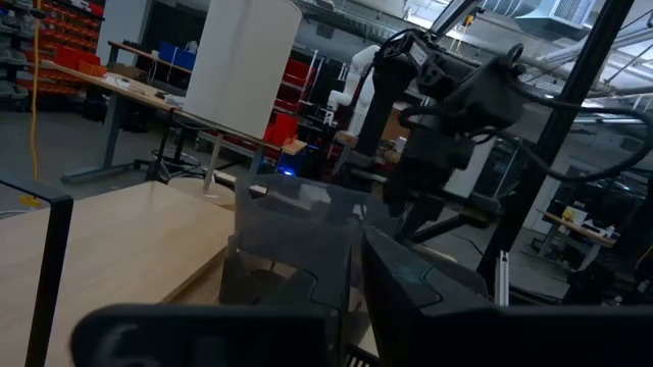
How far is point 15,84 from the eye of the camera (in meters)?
3.264

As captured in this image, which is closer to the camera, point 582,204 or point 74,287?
point 74,287

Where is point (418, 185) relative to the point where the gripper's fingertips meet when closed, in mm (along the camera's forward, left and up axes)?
(285, -97, 21)

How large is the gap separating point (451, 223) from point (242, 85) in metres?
0.519

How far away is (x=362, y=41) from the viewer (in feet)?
13.841

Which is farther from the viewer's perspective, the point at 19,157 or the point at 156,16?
the point at 156,16

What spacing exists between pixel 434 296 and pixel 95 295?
0.322 metres

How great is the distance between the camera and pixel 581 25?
9.035 feet

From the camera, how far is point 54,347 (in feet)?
0.748

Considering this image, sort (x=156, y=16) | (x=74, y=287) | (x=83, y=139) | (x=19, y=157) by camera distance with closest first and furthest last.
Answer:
(x=74, y=287) < (x=19, y=157) < (x=83, y=139) < (x=156, y=16)

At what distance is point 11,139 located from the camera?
263.2cm

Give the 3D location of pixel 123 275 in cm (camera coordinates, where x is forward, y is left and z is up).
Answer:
(32.4, 20.3, -8.8)

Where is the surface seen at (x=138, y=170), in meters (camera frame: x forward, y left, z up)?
(2.953, 1.718, 0.145)

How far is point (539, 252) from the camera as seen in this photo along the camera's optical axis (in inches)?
165.00

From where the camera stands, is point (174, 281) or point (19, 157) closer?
point (174, 281)

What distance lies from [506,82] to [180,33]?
4717 millimetres

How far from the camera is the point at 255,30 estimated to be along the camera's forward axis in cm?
56.7

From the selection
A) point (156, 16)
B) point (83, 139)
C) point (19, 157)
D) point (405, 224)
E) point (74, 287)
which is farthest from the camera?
point (156, 16)

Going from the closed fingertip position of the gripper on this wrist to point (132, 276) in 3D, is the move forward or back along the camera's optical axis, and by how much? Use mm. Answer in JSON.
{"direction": "forward", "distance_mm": 219}

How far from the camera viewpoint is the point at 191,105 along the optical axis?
1.907ft

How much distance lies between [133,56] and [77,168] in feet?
6.998

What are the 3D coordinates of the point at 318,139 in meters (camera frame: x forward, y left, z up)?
(3.155, 0.099, 0.455)

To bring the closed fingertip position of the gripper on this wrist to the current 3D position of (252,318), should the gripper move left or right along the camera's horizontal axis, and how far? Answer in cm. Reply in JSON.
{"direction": "left", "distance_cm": 1.8}

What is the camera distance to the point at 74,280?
0.289 meters

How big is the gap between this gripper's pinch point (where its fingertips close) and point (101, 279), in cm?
30.1

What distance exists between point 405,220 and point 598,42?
0.553 m

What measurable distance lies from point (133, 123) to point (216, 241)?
390.1 centimetres
